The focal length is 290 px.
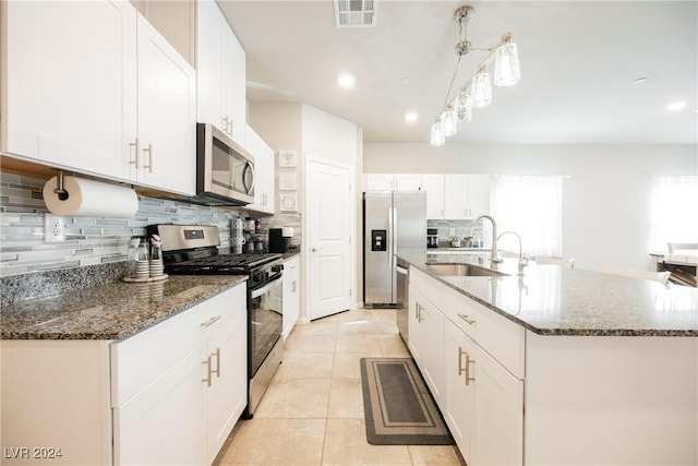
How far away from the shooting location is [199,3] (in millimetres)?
1662

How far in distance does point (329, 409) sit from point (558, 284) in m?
1.46

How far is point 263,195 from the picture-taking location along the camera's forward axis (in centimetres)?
289

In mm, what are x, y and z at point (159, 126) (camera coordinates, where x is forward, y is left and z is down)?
(1324, 876, -495)

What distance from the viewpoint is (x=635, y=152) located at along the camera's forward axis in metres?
4.98

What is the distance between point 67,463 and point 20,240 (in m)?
0.78

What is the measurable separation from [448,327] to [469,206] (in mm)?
3542

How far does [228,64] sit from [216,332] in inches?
74.7

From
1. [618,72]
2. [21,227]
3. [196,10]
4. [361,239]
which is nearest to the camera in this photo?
[21,227]

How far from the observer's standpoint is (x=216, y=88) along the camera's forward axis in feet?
6.20

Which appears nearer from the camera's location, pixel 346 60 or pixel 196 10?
pixel 196 10

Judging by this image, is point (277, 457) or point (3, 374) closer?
point (3, 374)

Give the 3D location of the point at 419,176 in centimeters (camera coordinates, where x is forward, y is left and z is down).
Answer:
(456, -112, -90)

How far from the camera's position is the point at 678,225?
4.91 m

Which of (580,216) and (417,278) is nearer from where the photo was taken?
(417,278)

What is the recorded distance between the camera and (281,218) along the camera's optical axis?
3.43 m

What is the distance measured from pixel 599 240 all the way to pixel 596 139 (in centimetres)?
173

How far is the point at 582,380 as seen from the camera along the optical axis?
84cm

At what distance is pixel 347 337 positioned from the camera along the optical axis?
2.97 metres

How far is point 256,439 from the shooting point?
1514mm

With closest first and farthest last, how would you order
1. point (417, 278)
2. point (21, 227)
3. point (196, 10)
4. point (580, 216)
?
point (21, 227)
point (196, 10)
point (417, 278)
point (580, 216)

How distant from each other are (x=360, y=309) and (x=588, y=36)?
11.9ft

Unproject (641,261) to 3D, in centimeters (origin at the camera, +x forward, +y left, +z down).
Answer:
(497, -509, 49)
